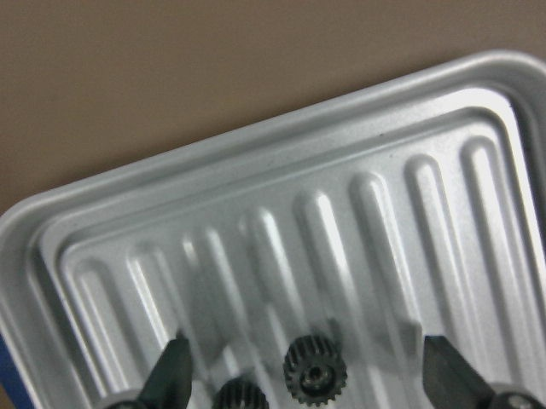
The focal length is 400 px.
- For alignment with the small dark bearing gear at (x=240, y=394), is a left correction of the hand required? True or false?
- True.
- The gripper needs to line up with the small black toothed bearing gear at (x=316, y=368); what side-to-side move does that take?
- Should be 0.3 centimetres to the right.
- In the end effector frame, what up/down move lines me up with the small dark bearing gear at (x=240, y=394)?
- Shift 0.9 centimetres down to line up.
